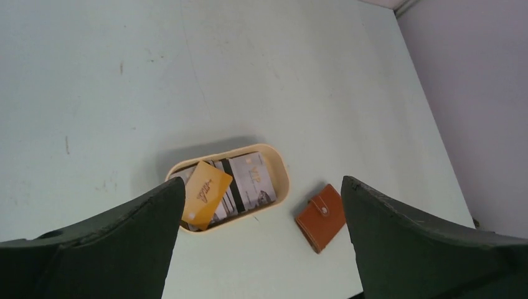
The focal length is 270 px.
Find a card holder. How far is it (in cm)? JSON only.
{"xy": [319, 220], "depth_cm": 46.5}
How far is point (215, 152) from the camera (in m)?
0.440
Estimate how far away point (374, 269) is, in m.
0.105
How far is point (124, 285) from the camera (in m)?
0.085
